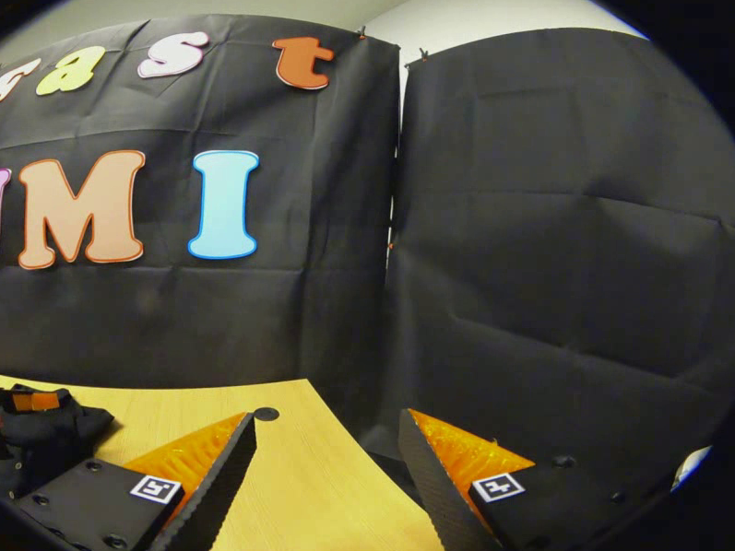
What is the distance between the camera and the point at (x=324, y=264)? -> About 0.886 m.
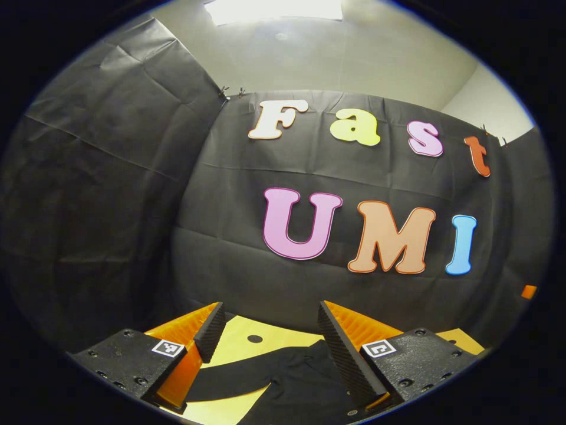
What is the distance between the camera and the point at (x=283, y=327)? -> About 0.612 m.
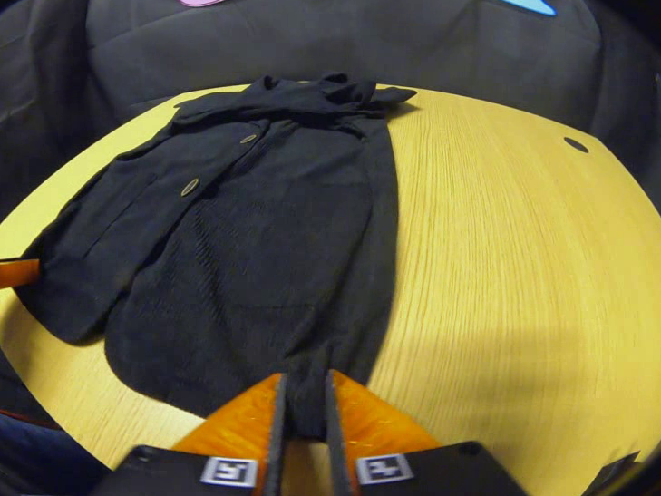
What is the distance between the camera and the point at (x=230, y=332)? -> About 0.177 m.
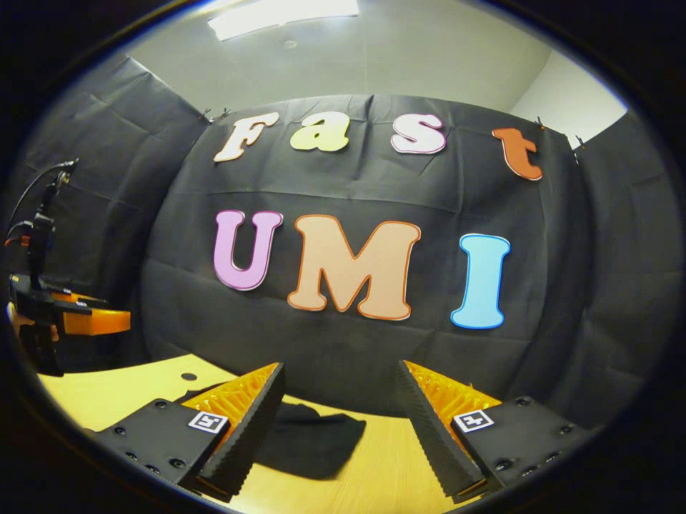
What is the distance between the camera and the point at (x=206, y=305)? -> About 0.738 m.
